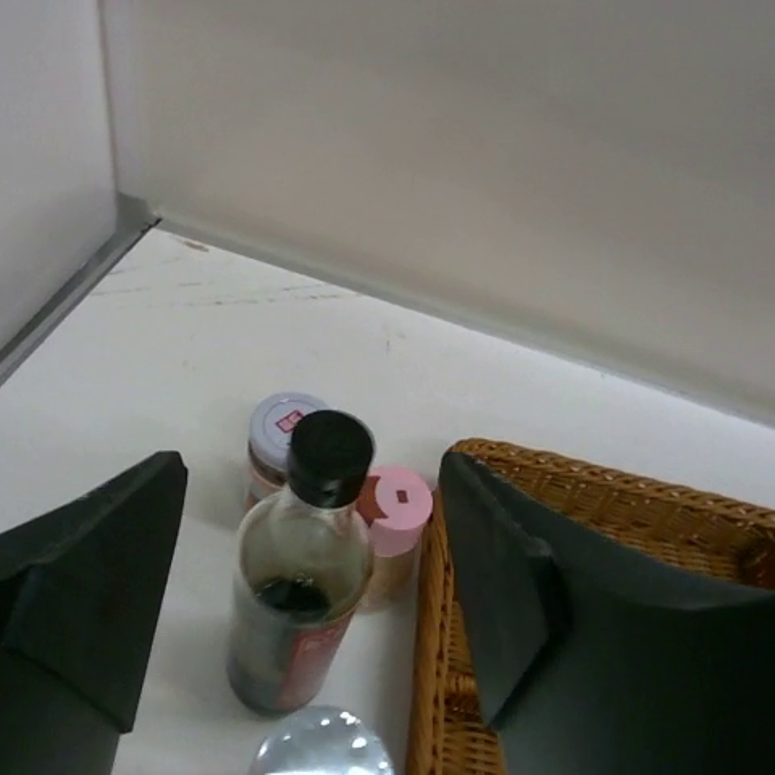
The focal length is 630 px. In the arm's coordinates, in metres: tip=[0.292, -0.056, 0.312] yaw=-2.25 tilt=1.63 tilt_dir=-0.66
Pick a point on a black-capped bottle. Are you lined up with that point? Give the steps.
Black-capped bottle: at (304, 548)
Spot straight below the gripper: (227, 772)
Error right in the picture ≈ 0.016 m
Error up in the picture ≈ 0.046 m
Picture right, in the arm's axes = (cos(yaw), sin(yaw)) = (cos(-2.25), sin(-2.25)) = (-0.628, -0.778)
Picture up, in the arm's axes = (-sin(yaw), cos(yaw)) = (0.778, -0.628)
Move = error right · picture right + error up · picture up = 0.016 · (-0.628, -0.778) + 0.046 · (0.778, -0.628) = (0.026, -0.041) m
Goal = tip + move = (0.292, -0.056) + (0.026, -0.041) = (0.318, -0.097) m
Distance to move = √(0.026² + (-0.041)²) = 0.049 m
Lined up (within 0.02 m)? 0.049 ≥ 0.02, so no
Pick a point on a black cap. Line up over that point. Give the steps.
Black cap: at (333, 444)
Spot straight below the gripper: (227, 772)
Error right in the picture ≈ 0.016 m
Error up in the picture ≈ 0.050 m
Picture right, in the arm's axes = (cos(yaw), sin(yaw)) = (cos(-2.25), sin(-2.25)) = (-0.628, -0.778)
Picture up, in the arm's axes = (-sin(yaw), cos(yaw)) = (0.778, -0.628)
Move = error right · picture right + error up · picture up = 0.016 · (-0.628, -0.778) + 0.050 · (0.778, -0.628) = (0.029, -0.044) m
Goal = tip + move = (0.292, -0.056) + (0.029, -0.044) = (0.321, -0.100) m
Distance to move = √(0.029² + (-0.044)²) = 0.053 m
Lined up to begin with (within 0.02 m)? 0.053 ≥ 0.02, so no
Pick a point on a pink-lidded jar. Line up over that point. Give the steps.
Pink-lidded jar: at (394, 504)
Spot straight below the gripper: (227, 772)
Error right in the picture ≈ 0.080 m
Error up in the picture ≈ 0.124 m
Picture right, in the arm's axes = (cos(yaw), sin(yaw)) = (cos(-2.25), sin(-2.25)) = (-0.628, -0.778)
Picture up, in the arm's axes = (-sin(yaw), cos(yaw)) = (0.778, -0.628)
Move = error right · picture right + error up · picture up = 0.080 · (-0.628, -0.778) + 0.124 · (0.778, -0.628) = (0.046, -0.140) m
Goal = tip + move = (0.292, -0.056) + (0.046, -0.140) = (0.338, -0.196) m
Distance to move = √(0.046² + (-0.140)²) = 0.147 m
Lined up to begin with (within 0.02 m)? 0.147 ≥ 0.02, so no
